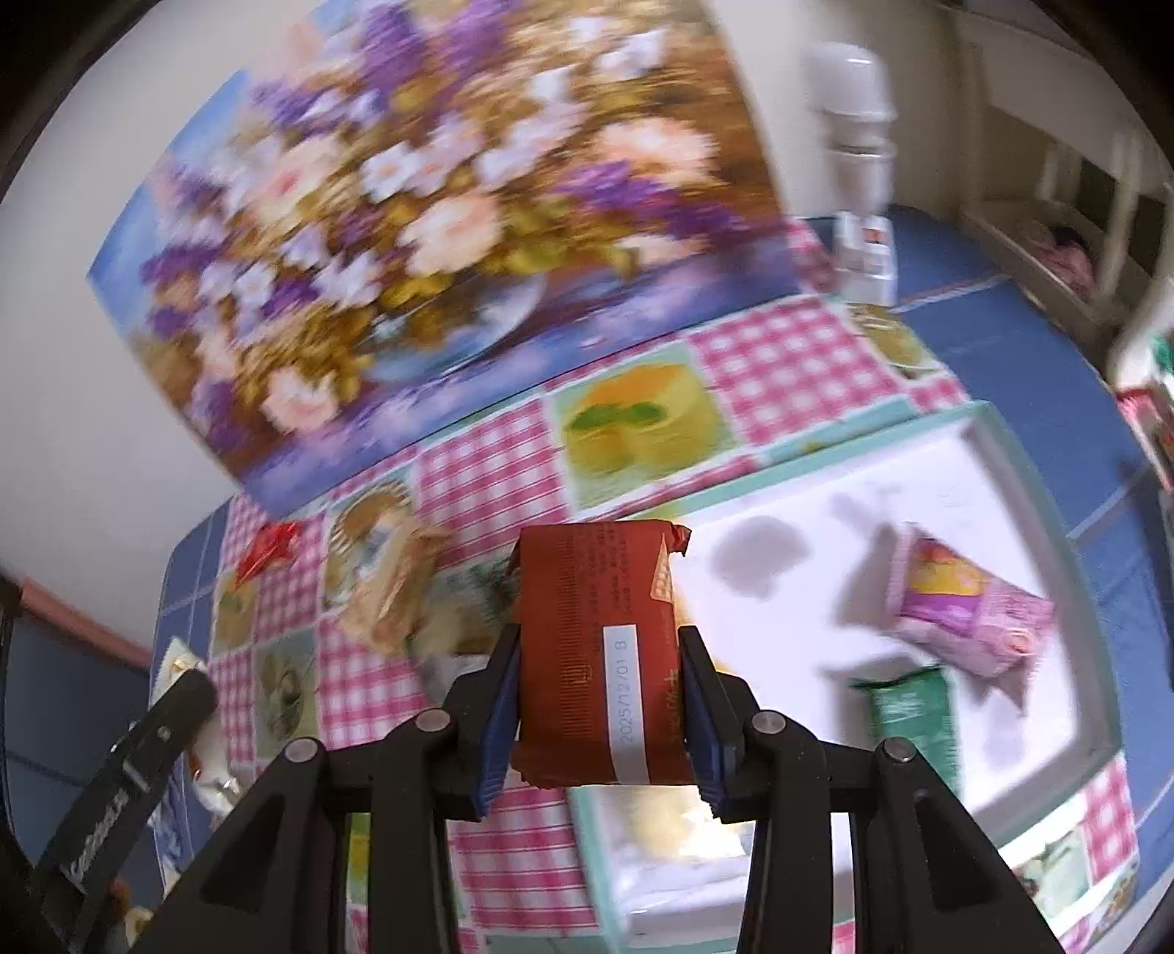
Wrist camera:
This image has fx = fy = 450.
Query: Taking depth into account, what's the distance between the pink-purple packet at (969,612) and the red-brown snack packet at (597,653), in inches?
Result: About 6.8 inches
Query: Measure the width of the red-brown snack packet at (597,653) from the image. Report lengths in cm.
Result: About 3.9 centimeters
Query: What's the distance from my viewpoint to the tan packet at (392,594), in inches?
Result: About 10.9 inches
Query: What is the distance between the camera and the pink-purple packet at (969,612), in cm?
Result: About 14.7 centimeters
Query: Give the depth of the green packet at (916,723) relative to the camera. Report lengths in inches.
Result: About 5.8 inches
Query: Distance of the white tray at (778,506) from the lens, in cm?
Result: About 24.3 centimeters
